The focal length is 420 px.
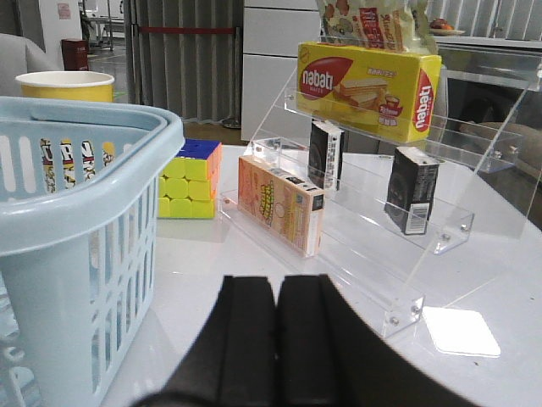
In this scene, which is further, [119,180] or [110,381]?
[110,381]

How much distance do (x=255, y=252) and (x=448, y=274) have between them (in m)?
0.228

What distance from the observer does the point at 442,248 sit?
38.3 centimetres

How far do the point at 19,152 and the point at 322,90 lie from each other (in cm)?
35.0

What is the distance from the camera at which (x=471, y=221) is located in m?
0.397

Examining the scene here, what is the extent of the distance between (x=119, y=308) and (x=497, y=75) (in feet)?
1.333

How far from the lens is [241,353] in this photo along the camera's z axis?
8.4 cm

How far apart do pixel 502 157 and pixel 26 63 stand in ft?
5.590

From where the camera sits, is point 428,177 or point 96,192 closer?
point 96,192

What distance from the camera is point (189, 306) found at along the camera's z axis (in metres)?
0.411

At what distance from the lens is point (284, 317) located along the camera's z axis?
9.8 centimetres

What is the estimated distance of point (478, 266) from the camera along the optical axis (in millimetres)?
510

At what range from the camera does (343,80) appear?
1.671 feet

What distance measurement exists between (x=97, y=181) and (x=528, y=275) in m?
0.497

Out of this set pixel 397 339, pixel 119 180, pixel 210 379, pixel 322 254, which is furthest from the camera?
pixel 322 254

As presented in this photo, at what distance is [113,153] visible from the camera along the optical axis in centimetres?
37.8

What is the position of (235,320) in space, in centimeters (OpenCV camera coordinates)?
(-0.8, 2.9, 9.5)

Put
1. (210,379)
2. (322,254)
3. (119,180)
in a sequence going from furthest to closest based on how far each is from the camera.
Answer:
(322,254) → (119,180) → (210,379)

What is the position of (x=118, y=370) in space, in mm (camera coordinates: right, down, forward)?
(-118, 140, 333)

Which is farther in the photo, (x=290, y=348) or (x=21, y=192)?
(x=21, y=192)

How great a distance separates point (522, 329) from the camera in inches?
15.99

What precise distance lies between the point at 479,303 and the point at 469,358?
9.4 cm

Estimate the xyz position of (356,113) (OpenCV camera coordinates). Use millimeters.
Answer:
(107, -97, 503)
